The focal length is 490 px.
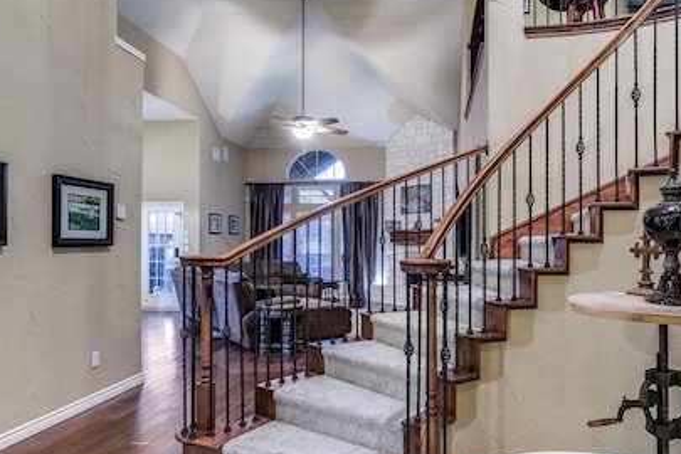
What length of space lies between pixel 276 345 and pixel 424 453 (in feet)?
12.3

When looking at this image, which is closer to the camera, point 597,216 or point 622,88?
point 597,216

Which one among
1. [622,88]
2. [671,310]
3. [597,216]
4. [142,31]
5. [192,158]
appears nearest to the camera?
[671,310]

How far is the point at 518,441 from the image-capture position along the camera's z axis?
2.52 m

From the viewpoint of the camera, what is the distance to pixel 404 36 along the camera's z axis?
285 inches

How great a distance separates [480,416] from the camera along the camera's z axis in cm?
246

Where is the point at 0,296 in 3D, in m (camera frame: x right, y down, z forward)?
(-1.99, 0.42, 3.22)

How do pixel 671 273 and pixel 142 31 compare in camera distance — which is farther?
pixel 142 31

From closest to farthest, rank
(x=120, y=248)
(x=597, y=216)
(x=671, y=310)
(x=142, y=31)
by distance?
(x=671, y=310), (x=597, y=216), (x=120, y=248), (x=142, y=31)

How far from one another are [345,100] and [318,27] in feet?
5.57

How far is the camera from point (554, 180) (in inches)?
140

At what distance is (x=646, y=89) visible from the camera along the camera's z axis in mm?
3286

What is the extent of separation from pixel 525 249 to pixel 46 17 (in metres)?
3.49

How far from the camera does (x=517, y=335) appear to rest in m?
2.49

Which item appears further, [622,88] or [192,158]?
[192,158]

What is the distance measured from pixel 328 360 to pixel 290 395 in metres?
0.36

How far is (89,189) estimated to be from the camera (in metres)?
3.90

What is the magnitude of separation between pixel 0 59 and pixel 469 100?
403 centimetres

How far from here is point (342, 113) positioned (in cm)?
936

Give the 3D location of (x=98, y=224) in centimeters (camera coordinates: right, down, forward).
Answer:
(-180, -1, 400)

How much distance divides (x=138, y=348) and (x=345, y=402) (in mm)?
2496

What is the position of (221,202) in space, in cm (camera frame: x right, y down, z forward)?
(-209, -43, 928)

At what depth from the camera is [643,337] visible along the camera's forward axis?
2356 millimetres
